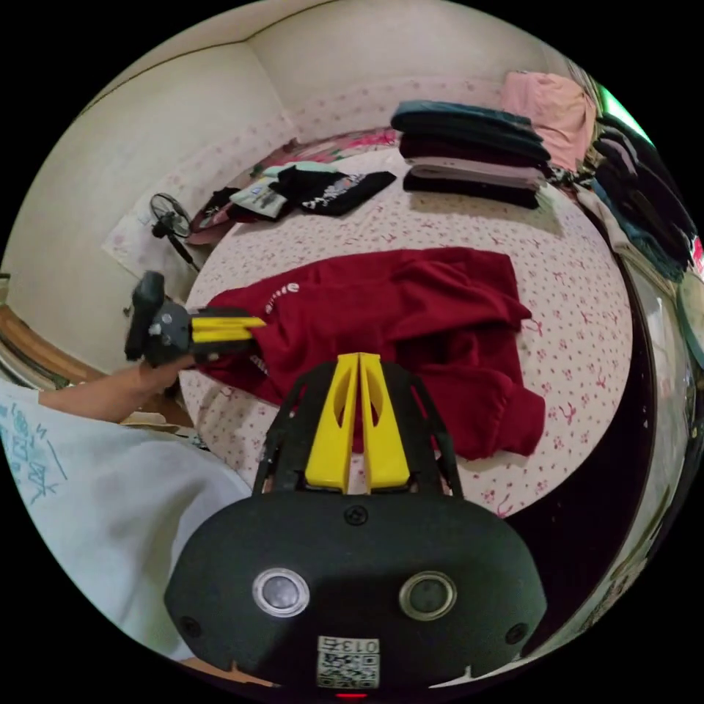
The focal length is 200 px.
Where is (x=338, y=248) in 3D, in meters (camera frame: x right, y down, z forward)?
(-0.031, -0.222, 0.383)

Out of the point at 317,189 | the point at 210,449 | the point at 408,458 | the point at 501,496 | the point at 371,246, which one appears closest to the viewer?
the point at 408,458

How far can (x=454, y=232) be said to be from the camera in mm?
321

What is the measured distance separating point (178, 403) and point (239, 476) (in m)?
1.837

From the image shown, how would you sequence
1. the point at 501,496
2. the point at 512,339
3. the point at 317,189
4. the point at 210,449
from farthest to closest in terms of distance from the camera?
1. the point at 317,189
2. the point at 210,449
3. the point at 512,339
4. the point at 501,496

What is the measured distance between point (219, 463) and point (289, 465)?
0.297 meters

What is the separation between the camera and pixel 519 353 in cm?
21.4

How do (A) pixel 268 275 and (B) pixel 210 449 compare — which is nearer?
(B) pixel 210 449

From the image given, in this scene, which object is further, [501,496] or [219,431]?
[219,431]

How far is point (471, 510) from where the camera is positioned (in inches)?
1.65

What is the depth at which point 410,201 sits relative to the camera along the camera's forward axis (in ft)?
1.293

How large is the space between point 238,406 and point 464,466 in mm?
333

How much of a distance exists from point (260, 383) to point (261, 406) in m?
0.035

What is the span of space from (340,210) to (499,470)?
0.584 metres

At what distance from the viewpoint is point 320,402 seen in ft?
0.282

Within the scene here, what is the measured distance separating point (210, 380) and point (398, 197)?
0.594 m

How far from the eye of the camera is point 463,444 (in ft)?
0.601

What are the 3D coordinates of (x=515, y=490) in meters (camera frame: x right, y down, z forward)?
(0.186, 0.153, 0.158)

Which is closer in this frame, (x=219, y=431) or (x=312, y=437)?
(x=312, y=437)

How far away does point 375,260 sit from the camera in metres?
0.309

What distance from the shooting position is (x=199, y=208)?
1.207 meters

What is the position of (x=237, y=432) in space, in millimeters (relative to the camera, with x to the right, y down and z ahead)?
(-185, 119, 282)

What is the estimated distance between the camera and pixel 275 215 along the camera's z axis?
0.492 metres
